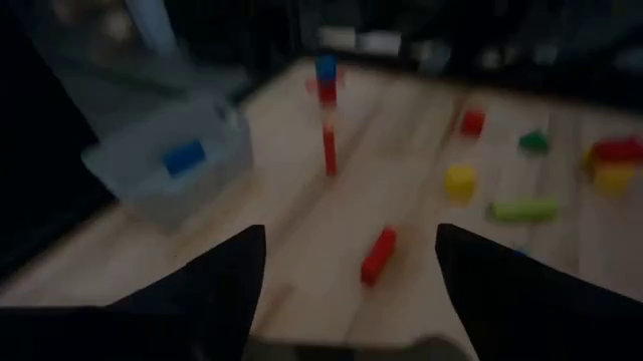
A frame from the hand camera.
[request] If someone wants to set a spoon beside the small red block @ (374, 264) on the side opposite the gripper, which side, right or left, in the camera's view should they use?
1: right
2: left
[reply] 1
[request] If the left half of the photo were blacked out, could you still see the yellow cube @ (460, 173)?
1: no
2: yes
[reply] 2
